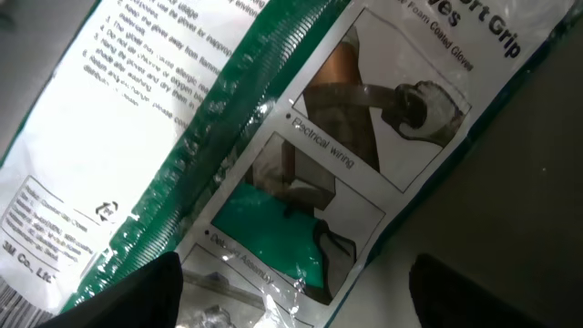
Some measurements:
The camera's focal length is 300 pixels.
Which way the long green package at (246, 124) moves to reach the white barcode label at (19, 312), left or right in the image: left.
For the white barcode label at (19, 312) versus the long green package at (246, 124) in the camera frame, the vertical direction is down.
